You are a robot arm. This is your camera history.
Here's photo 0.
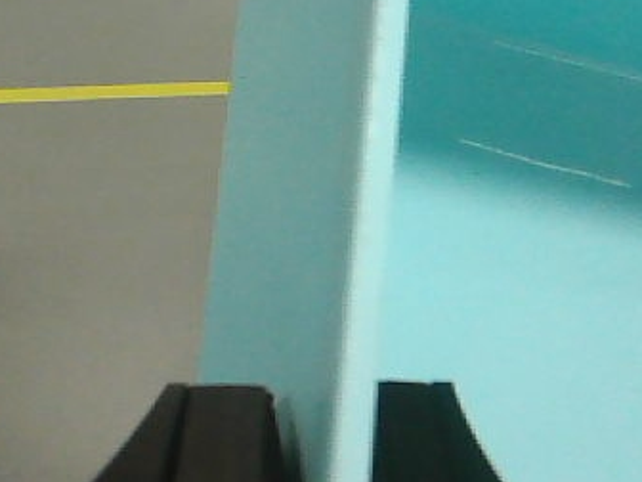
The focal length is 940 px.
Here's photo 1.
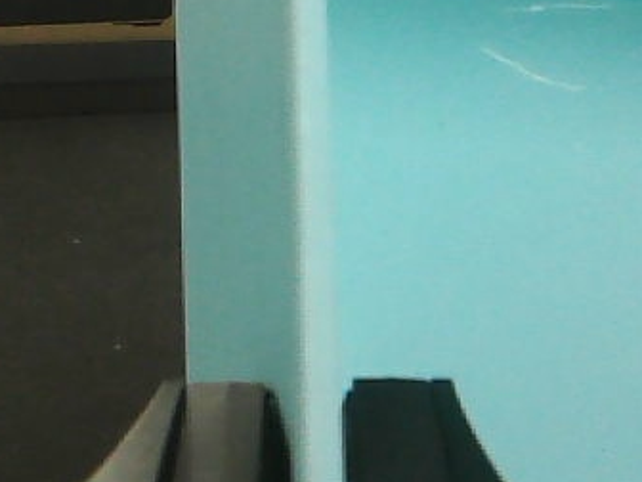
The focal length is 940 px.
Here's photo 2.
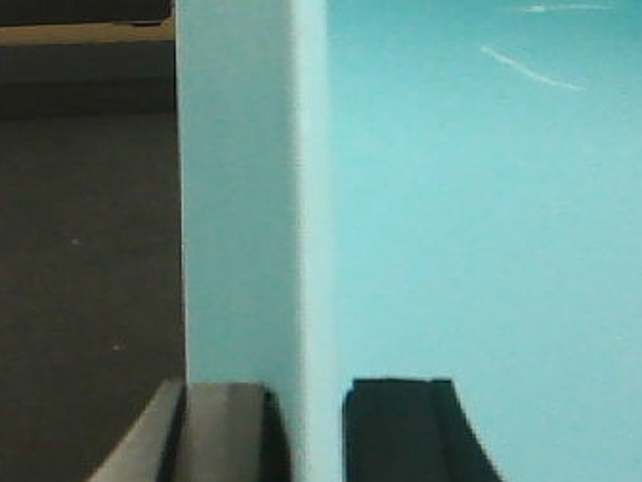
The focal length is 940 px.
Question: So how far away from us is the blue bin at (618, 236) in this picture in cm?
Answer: 23.8 centimetres.

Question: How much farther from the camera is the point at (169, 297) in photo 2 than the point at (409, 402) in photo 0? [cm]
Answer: 61.3 centimetres.

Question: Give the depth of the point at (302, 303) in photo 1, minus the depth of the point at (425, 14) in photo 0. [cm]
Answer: -14.8 centimetres.

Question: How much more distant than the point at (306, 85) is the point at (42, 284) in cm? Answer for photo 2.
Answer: 61.5 centimetres.

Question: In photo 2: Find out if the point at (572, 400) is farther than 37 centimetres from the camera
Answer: No.

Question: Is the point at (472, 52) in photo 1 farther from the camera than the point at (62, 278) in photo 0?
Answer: No.

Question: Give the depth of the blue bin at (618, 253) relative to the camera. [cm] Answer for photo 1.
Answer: 23.8 centimetres.

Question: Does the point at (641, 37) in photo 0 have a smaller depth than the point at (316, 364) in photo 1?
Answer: No.

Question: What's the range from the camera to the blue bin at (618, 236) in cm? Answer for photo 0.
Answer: 24.2 centimetres.

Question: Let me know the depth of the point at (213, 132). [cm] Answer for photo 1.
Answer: 17.5 centimetres.

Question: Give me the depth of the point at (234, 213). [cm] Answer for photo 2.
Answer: 15.4 centimetres.

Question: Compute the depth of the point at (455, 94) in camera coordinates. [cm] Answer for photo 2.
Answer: 24.1 centimetres.

